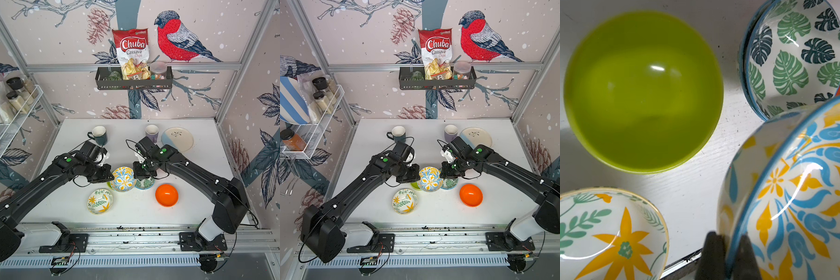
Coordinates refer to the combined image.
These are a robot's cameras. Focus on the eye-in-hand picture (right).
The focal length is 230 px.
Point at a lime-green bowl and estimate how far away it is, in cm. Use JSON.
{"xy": [643, 91], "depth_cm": 20.6}
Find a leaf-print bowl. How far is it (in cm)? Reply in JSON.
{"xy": [794, 55], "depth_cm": 25.0}
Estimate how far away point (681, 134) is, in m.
0.204
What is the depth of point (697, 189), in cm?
26.4
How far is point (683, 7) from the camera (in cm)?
21.8
